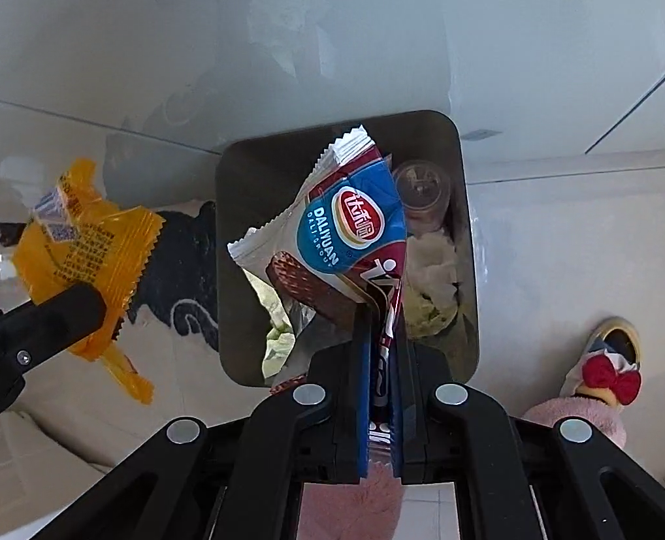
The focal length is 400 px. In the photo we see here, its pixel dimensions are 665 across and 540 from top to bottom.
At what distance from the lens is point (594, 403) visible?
443 millimetres

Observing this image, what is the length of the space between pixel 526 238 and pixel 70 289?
1.965ft

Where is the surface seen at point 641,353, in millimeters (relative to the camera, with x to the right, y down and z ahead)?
(483, 153, 495)

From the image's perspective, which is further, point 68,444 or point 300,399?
point 68,444

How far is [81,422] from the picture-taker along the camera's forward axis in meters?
1.163

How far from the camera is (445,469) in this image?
0.068 m

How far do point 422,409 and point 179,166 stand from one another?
15.90 inches

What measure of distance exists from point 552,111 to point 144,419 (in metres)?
1.143

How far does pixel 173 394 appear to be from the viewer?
0.904 metres

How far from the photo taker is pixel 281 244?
133 mm

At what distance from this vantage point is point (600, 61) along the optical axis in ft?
0.557

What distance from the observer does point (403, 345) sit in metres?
0.099

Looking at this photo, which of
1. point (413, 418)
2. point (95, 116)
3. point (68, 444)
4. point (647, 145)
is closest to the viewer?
point (413, 418)

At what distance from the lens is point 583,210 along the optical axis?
0.531 m

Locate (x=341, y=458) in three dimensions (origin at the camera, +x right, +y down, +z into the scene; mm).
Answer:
(1, 35, 69)

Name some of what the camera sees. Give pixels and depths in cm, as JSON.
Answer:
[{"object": "chocolate wrapper", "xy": [341, 234], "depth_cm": 11.6}, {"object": "bin", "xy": [237, 195], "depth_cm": 32.9}]

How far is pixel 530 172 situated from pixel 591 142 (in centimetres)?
16.0

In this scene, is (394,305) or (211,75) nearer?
(394,305)
